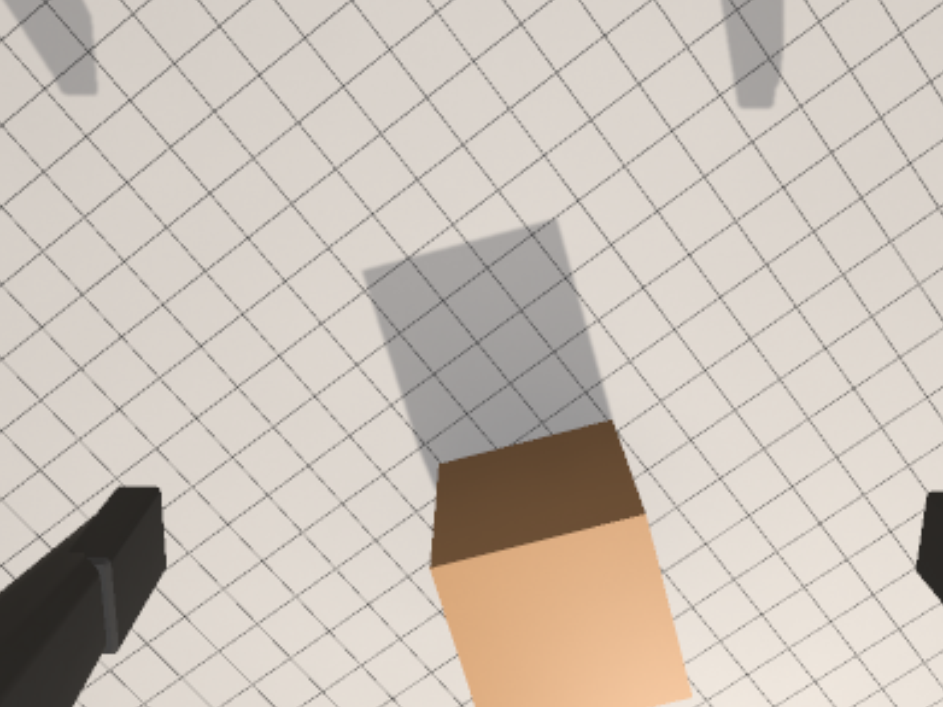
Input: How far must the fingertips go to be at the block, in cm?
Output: Approximately 2.4 cm.
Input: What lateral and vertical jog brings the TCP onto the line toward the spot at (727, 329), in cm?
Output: Right 3.6 cm, up 1.1 cm.
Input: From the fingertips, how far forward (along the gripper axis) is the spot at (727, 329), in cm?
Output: Approximately 4.7 cm.
